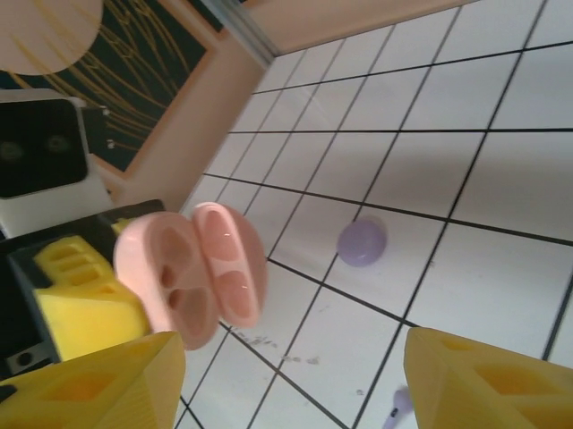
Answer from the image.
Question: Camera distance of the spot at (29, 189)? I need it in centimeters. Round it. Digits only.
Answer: 16

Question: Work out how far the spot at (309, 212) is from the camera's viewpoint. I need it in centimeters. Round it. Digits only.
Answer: 45

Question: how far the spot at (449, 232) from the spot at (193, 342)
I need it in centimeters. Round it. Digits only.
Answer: 27

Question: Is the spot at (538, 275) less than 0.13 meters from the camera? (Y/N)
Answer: N

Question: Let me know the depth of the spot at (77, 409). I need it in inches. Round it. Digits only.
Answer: 2

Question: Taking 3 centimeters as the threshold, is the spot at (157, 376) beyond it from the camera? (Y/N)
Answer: Y

